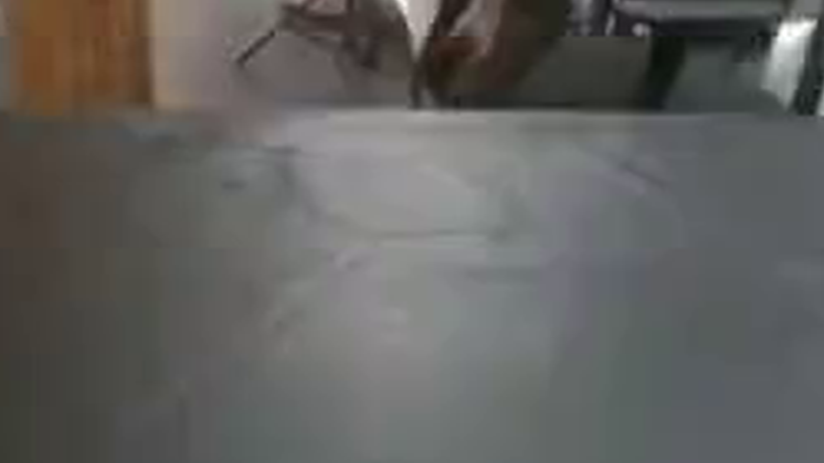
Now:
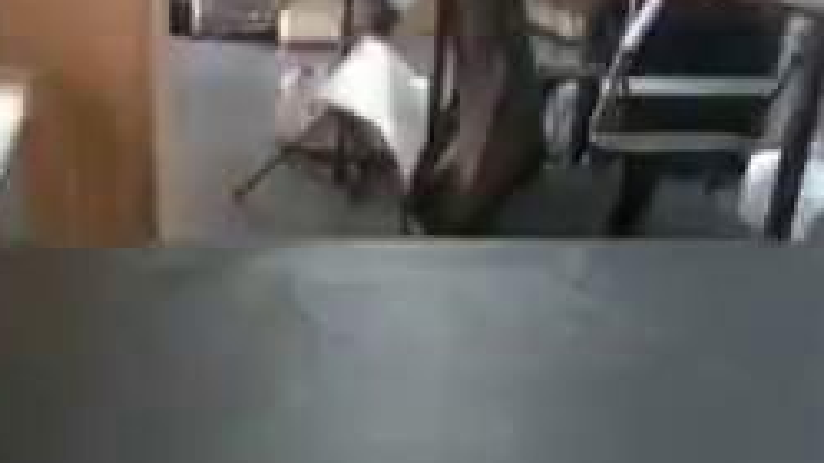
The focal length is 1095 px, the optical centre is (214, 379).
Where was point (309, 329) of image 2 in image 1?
[315, 214]
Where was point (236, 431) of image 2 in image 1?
[230, 335]
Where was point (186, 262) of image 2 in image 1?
[180, 132]
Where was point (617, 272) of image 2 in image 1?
[663, 151]
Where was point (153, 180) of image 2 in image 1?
[148, 42]
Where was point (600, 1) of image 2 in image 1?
out of view
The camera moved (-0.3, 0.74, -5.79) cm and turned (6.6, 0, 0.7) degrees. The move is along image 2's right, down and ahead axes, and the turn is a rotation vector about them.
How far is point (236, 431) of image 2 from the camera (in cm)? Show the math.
Same point in image 1: (230, 335)
Lens distortion: small
Without the rotation = (230, 335) rotated by (-6.6, 0, -0.7) degrees = (230, 461)
Parallax in y = 461 - 431 = 30 px
Pixels from centre = 461 - 379 = 82 px
Depth = (focal length * move down - pixels from centre * move ahead) / parallax = (1095 * 0.74 - 82 * (-5.79)) / 30 = (810.3 - (-474.78)) / 30 = 1285.08 / 30 = 42.8 cm
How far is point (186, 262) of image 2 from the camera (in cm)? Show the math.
Same point in image 1: (180, 132)
Lens distortion: small
Without the rotation = (180, 132) rotated by (-6.6, 0, -0.7) degrees = (178, 262)
Parallax in x = 178 - 186 = -8 px, too small to triangulate
Depth ~ 59.6 cm
